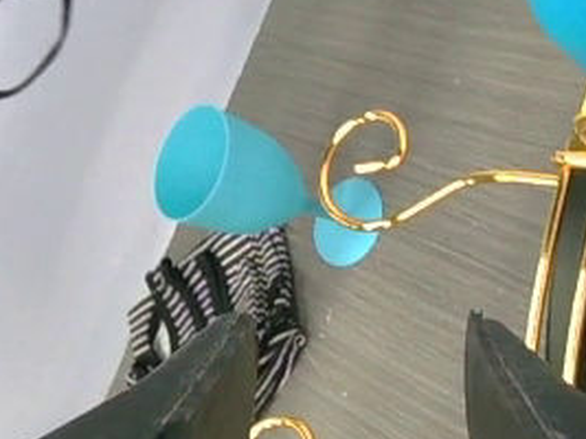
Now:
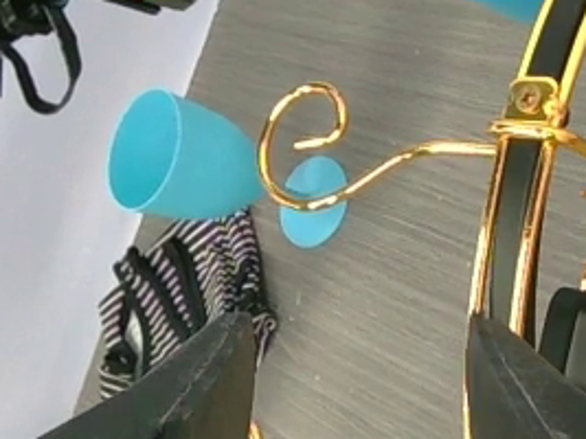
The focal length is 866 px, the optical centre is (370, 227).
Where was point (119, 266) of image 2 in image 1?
[151, 276]
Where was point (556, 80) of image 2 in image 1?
out of view
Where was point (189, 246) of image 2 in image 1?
[222, 260]
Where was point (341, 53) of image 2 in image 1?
[381, 79]
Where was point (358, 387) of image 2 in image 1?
[385, 405]
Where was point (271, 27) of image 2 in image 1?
[313, 50]
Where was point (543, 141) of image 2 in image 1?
out of view
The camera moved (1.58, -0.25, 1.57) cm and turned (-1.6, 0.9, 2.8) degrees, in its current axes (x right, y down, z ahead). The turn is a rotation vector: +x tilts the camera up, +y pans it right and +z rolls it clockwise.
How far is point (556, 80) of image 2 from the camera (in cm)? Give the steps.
Match in image 1: out of view, so can't triangulate
Estimated depth ≈ 23.4 cm
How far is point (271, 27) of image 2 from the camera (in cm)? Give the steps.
Match in image 1: (313, 50)
Lens distortion: small
Corrected for the turn = (313, 50) rotated by (1.6, -0.9, -2.8) degrees = (290, 28)
Parallax in x = 290 - 271 = 19 px
Pixels from centre = 290 - 370 = -80 px
Depth = (focal length × move right - pixels from centre × move ahead) / parallax = (866 × 1.58 - (-80) × 1.57) / 19 = (1368.28 - (-125.6)) / 19 = 1493.88 / 19 = 78.6 cm
